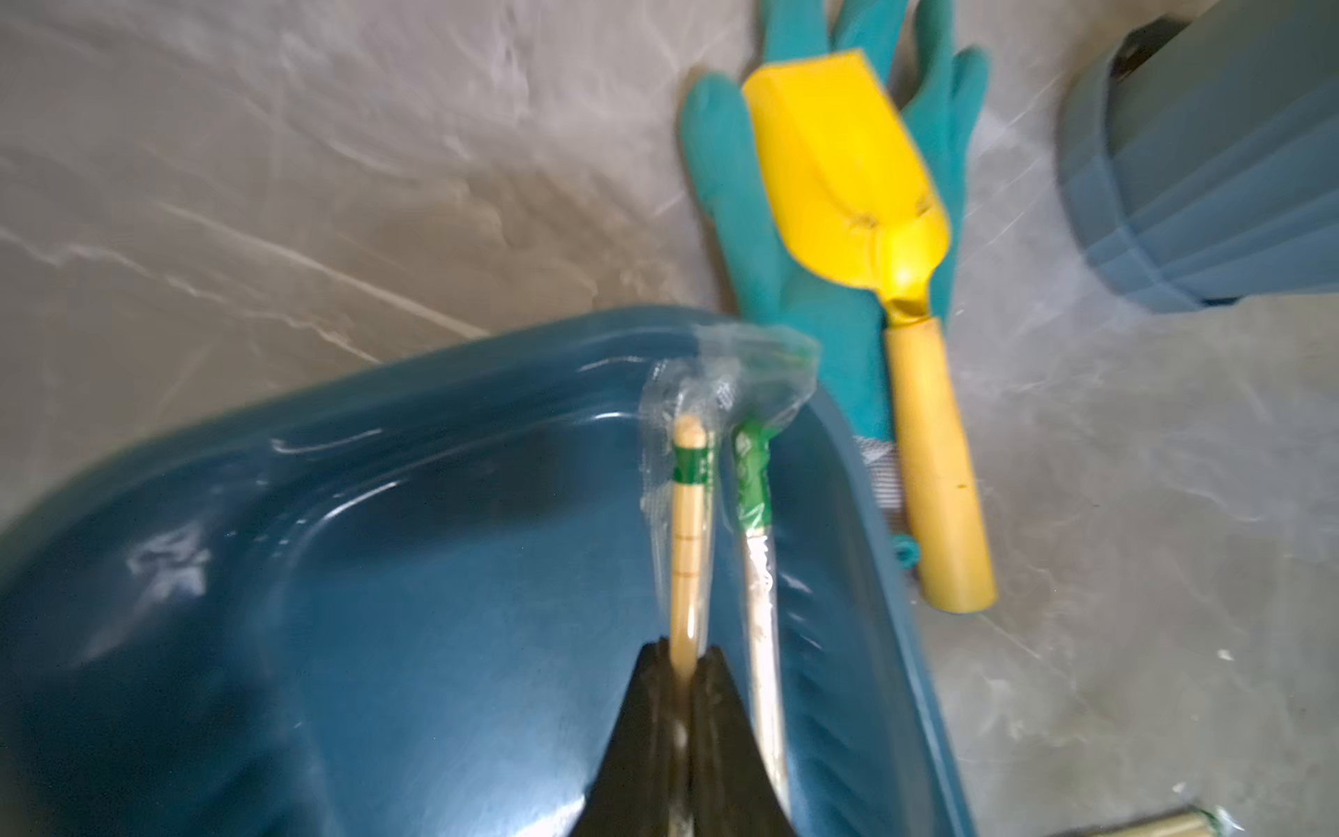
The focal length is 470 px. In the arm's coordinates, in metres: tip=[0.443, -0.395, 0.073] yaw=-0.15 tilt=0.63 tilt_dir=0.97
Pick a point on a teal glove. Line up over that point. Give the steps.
Teal glove: at (783, 294)
Spot straight below the gripper: (617, 592)
Error right in the image ≈ 0.053 m
Error up in the image ≈ 0.091 m
Image right, in the arm's axes = (cos(yaw), sin(yaw)) = (cos(-0.15), sin(-0.15)) = (0.989, -0.149)
Image up, in the arm's axes = (-sin(yaw), cos(yaw)) = (0.149, 0.989)
Move = error right × image right + error up × image up = 0.053 × (0.989, -0.149) + 0.091 × (0.149, 0.989) = (0.066, 0.082) m
New position = tip + move = (0.443, -0.395) + (0.066, 0.082) = (0.509, -0.313) m
Distance to move = √(0.066² + 0.082²) = 0.105 m
Lined up to begin with (within 0.02 m)? 0.105 ≥ 0.02, so no
